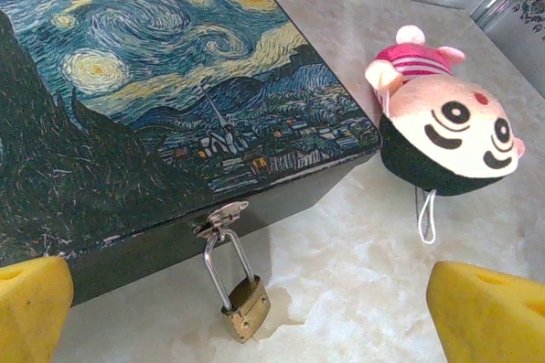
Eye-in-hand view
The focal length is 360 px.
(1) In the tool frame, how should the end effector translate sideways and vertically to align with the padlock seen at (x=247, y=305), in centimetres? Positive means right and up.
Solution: -0.1, -9.7
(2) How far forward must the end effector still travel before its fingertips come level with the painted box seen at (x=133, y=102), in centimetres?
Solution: 10.1
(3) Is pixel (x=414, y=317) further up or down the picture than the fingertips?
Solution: down
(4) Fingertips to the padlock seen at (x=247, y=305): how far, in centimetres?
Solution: 12.1
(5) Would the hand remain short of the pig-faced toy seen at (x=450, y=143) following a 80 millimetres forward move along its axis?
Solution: yep
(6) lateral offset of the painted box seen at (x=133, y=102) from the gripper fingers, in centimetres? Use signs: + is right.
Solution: -5.8
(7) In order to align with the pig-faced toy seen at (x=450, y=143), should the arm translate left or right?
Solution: right
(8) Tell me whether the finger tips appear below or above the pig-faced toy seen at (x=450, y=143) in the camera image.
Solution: below
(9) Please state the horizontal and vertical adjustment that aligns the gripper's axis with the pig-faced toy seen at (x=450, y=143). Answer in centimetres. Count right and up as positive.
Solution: 15.9, -4.9
